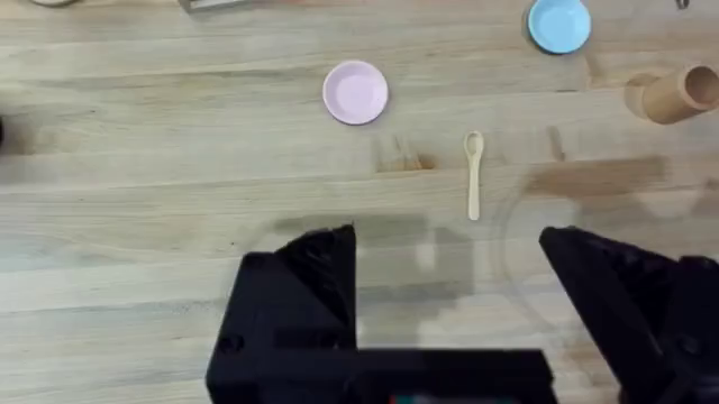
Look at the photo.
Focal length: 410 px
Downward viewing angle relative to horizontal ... 84°
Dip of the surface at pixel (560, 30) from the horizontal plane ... 4°
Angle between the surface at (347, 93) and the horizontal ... 3°
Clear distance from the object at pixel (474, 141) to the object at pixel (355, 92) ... 107 millimeters
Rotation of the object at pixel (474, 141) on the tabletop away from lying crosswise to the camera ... 89°
